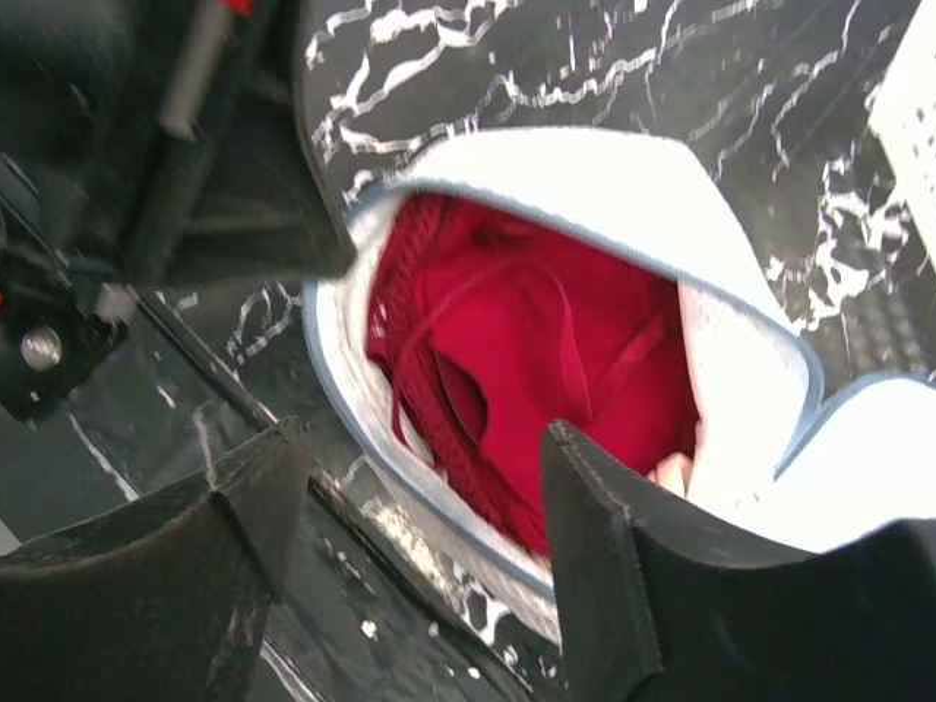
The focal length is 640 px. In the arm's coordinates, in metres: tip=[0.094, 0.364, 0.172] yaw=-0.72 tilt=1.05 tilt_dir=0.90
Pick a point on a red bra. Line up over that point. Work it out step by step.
Red bra: pixel (522, 335)
Where the gripper would land: (444, 443)
Gap right in the picture ≈ 0.027 m
Gap up in the picture ≈ 0.038 m
Picture right, in the arm's axes = (cos(yaw), sin(yaw)) = (cos(-0.72), sin(-0.72)) = (0.752, -0.659)
Picture up, in the arm's axes = (-sin(yaw), cos(yaw)) = (0.659, 0.752)
Move = gap right × picture right + gap up × picture up = 0.027 × (0.752, -0.659) + 0.038 × (0.659, 0.752) = (0.045, 0.011) m
New position = tip + move = (0.094, 0.364) + (0.045, 0.011) = (0.139, 0.375) m
Distance to move = √(0.045² + 0.011²) = 0.046 m
Lined up to begin with (within 0.02 m)? 0.046 ≥ 0.02, so no
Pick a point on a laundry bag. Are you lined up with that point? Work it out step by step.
Laundry bag: pixel (631, 186)
Where the gripper would land: (444, 443)
Gap right in the picture ≈ 0.063 m
Gap up in the picture ≈ 0.082 m
Picture right, in the arm's axes = (cos(yaw), sin(yaw)) = (cos(-0.72), sin(-0.72)) = (0.752, -0.659)
Picture up, in the arm's axes = (-sin(yaw), cos(yaw)) = (0.659, 0.752)
Move = gap right × picture right + gap up × picture up = 0.063 × (0.752, -0.659) + 0.082 × (0.659, 0.752) = (0.101, 0.020) m
New position = tip + move = (0.094, 0.364) + (0.101, 0.020) = (0.195, 0.384) m
Distance to move = √(0.101² + 0.020²) = 0.103 m
Lined up (within 0.02 m)? 0.103 ≥ 0.02, so no
